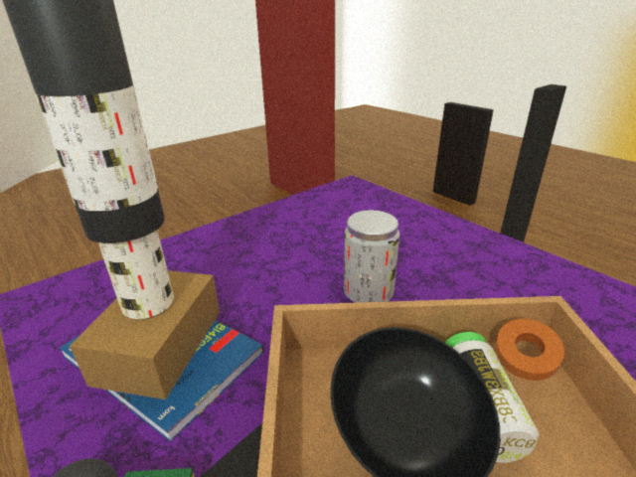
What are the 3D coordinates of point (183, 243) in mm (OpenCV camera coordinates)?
(-286, 12, 856)

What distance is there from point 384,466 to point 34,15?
0.508 m

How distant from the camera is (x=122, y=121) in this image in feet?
1.307

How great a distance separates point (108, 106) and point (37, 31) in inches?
2.99

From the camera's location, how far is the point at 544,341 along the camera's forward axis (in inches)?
18.77

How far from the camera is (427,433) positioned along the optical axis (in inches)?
17.02

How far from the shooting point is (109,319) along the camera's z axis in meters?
0.518

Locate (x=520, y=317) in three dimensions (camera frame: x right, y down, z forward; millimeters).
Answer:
(284, 111, 566)

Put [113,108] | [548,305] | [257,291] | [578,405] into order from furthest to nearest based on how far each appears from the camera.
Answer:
[257,291] > [548,305] > [578,405] > [113,108]

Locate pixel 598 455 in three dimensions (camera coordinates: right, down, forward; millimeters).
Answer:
(306, 237, 440)

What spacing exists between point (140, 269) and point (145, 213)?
0.245ft

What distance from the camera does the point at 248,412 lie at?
1.635 ft

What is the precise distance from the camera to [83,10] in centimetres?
34.4

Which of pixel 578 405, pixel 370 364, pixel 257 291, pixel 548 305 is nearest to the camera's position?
pixel 370 364

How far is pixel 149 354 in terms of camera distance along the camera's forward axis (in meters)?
0.465

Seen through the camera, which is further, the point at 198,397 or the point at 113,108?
the point at 198,397

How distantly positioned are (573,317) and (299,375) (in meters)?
0.368

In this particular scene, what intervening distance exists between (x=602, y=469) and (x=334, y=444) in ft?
0.933

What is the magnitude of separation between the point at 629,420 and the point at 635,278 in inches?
90.67

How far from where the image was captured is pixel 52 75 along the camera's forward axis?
1.168ft

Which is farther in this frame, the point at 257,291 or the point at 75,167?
the point at 257,291

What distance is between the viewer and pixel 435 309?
554 mm
